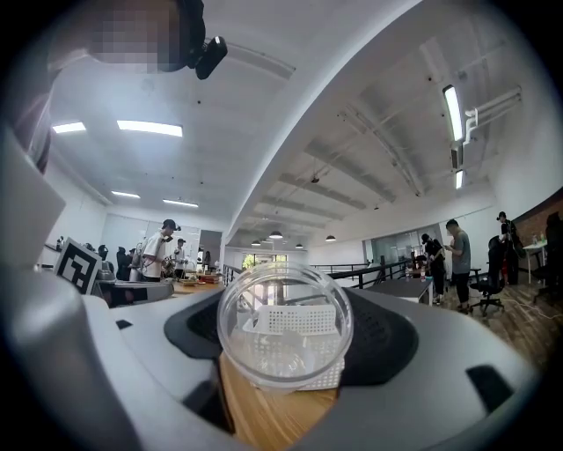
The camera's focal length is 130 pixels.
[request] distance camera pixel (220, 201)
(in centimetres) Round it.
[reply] The z-distance from the camera to pixel (220, 201) is 530 cm.
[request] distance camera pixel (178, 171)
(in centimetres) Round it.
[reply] The z-distance from the camera to pixel (178, 171) is 337 cm.
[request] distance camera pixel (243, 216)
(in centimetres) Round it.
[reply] The z-distance from the camera to pixel (243, 216) is 285 cm.
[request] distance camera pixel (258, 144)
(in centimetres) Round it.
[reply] The z-distance from the camera to pixel (258, 144) is 273 cm.
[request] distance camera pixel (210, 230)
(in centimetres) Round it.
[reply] The z-distance from the camera to pixel (210, 230) is 504 cm.
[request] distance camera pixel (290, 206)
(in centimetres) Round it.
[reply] The z-distance from the camera to pixel (290, 206) is 549 cm.
